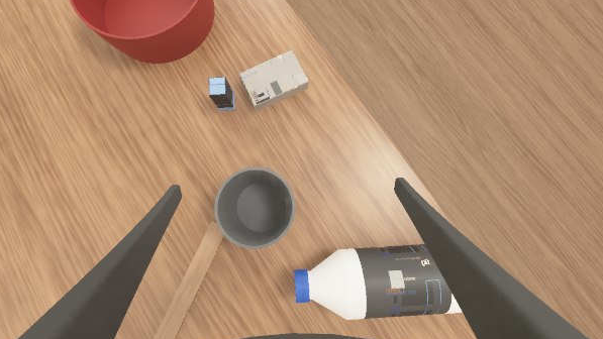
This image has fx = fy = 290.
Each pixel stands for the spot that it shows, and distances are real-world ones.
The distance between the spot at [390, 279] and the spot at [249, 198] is 16.3 cm.
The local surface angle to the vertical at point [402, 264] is 52°.
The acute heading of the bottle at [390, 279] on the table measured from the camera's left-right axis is 4°.
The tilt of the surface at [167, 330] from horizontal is 0°.
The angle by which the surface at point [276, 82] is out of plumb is 90°.
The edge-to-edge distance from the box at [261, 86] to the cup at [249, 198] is 7.8 cm.
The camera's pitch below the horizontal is 83°.
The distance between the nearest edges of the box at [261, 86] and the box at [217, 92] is 1.5 cm.
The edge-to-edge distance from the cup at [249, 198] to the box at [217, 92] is 8.3 cm.
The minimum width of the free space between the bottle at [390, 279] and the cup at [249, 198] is 3.6 cm.
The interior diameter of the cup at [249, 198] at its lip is 6.8 cm.
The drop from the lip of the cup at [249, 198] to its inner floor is 6.3 cm.
